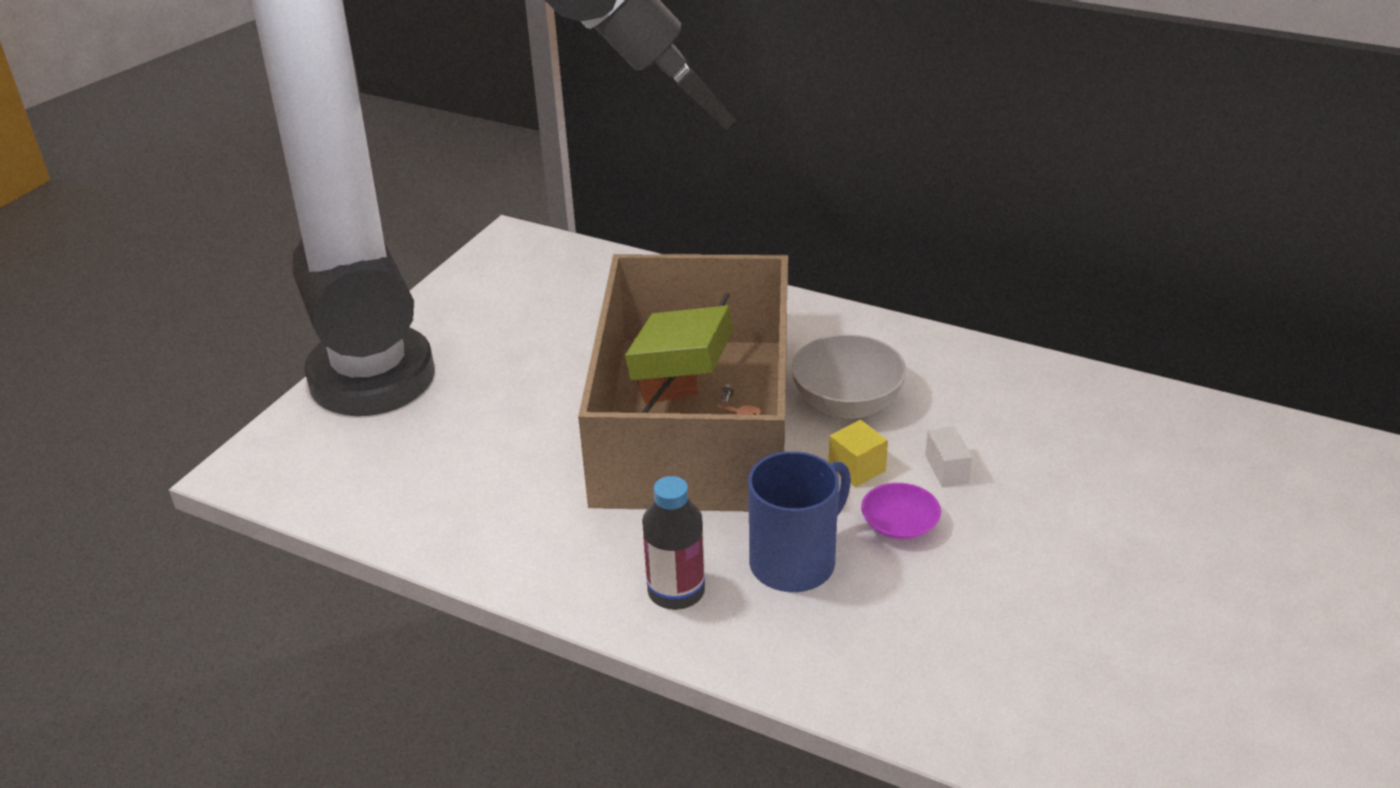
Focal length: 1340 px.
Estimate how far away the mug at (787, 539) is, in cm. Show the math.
Real size ≈ 13.3 cm
Edge pixels: (778, 590), (805, 452)
Apparent size = sqrt((805 - 778)^2 + (590 - 452)^2) = 141 px
Depth = focal length * real size / apparent size = 1340 * 13.3 / 141 = 126.4 cm
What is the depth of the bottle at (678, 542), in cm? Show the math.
Real size ≈ 5.4 cm
Edge pixels: (644, 544), (703, 541)
Apparent size = sqrt((703 - 644)^2 + (544 - 541)^2) = 59 px
Depth = focal length * real size / apparent size = 1340 * 5.4 / 59 = 122.6 cm
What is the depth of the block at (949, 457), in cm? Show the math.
Real size ≈ 6.3 cm
Edge pixels: (935, 429), (962, 483)
Apparent size = sqrt((962 - 935)^2 + (483 - 429)^2) = 60 px
Depth = focal length * real size / apparent size = 1340 * 6.3 / 60 = 140.7 cm
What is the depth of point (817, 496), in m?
1.289
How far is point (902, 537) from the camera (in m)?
1.299
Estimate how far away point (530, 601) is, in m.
1.268
